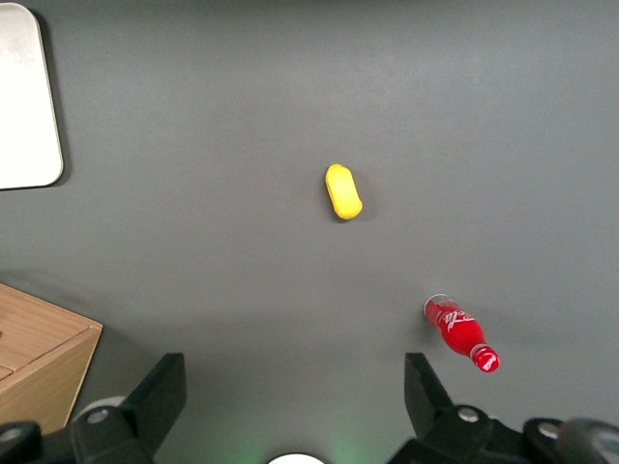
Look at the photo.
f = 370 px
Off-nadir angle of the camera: 8 degrees
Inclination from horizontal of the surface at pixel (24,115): 1 degree
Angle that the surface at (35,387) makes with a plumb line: 4 degrees
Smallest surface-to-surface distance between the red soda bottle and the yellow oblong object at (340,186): 19 centimetres
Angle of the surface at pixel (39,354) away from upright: 3 degrees
